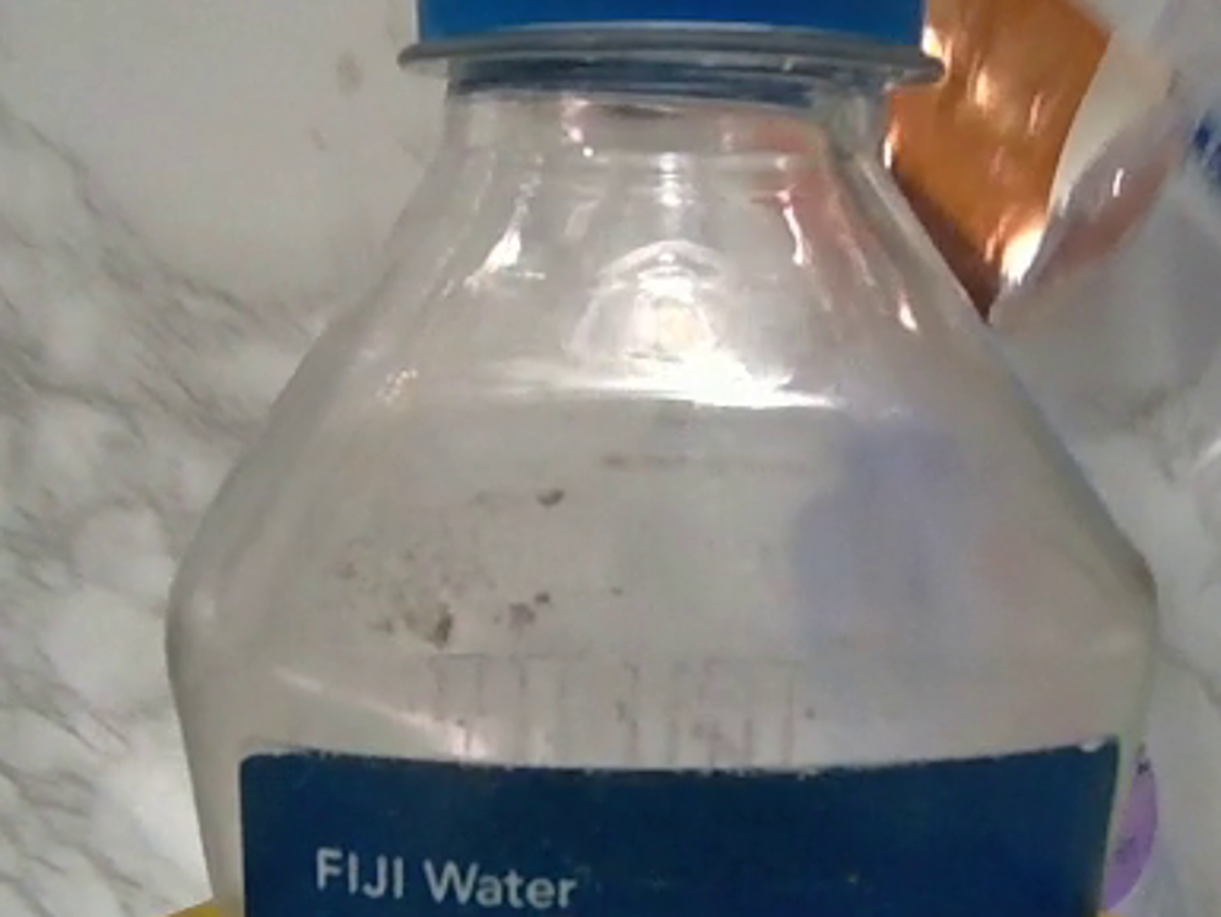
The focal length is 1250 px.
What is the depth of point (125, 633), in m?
0.26
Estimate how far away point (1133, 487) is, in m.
0.25
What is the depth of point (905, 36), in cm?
7.0
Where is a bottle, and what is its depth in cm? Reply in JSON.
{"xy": [661, 626], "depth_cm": 5.7}
